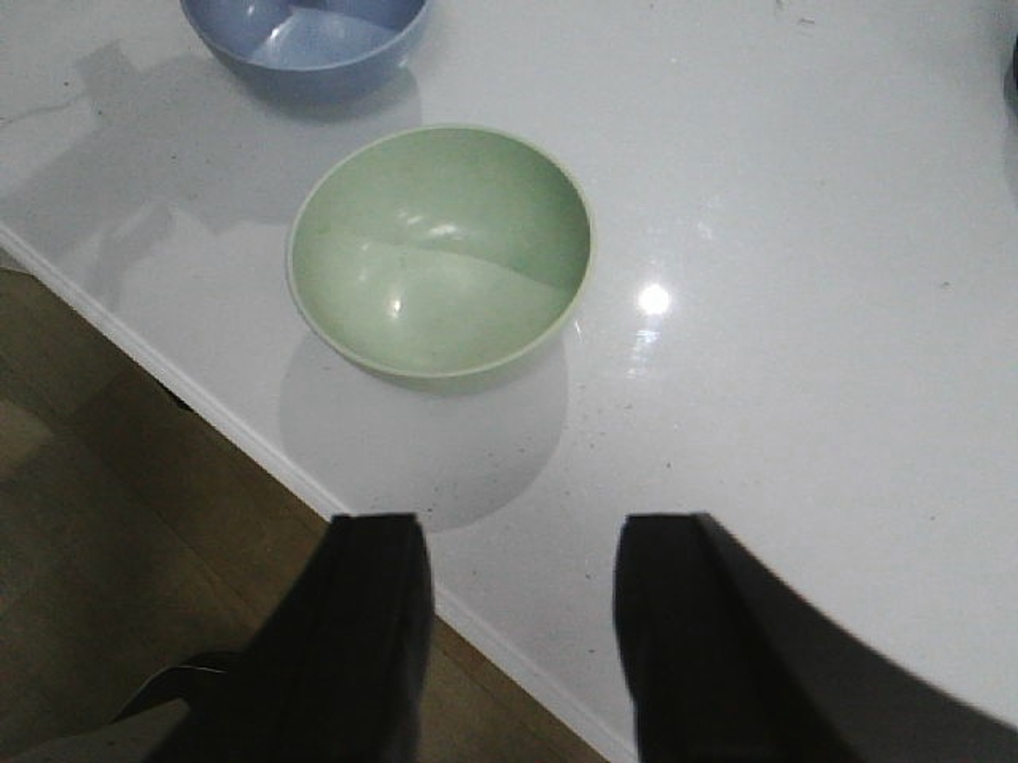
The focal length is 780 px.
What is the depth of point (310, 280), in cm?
34.6
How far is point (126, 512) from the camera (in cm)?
113.2
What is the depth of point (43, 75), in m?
0.48
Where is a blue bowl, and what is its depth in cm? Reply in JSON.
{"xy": [320, 51], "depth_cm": 47.7}
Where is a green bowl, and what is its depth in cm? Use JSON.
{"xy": [439, 253], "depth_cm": 40.8}
